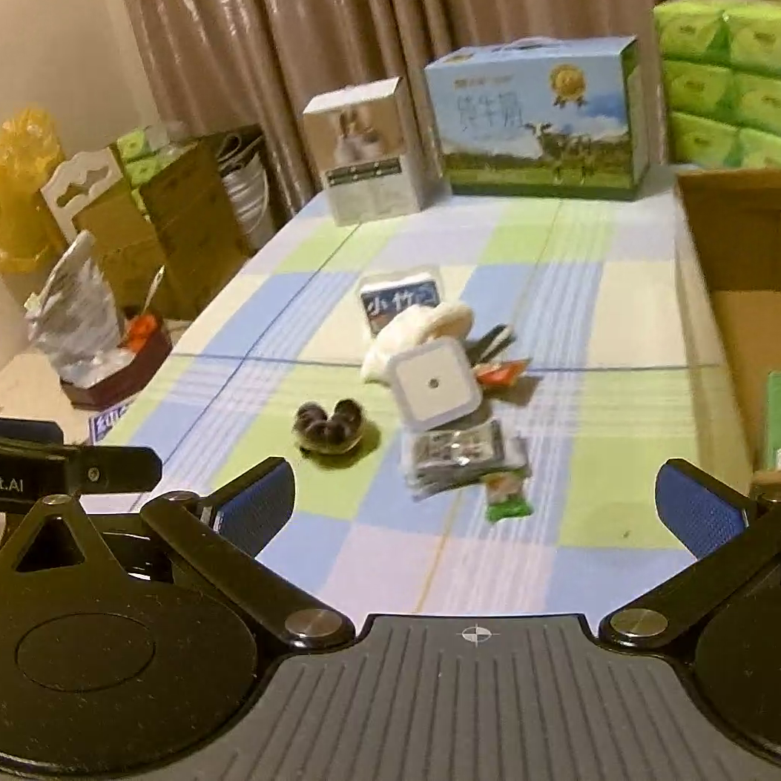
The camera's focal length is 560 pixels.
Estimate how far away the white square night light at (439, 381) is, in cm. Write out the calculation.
Real span ~ 6.4 cm
Opposite edges: (397, 398), (472, 369)
Apparent span = sqrt((472 - 397)**2 + (398 - 369)**2) = 80 px
Depth = focal length * real span / apparent span = 560 * 6.4 / 80 = 44.8 cm
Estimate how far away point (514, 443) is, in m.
0.397
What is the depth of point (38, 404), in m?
1.101
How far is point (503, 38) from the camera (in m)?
1.463
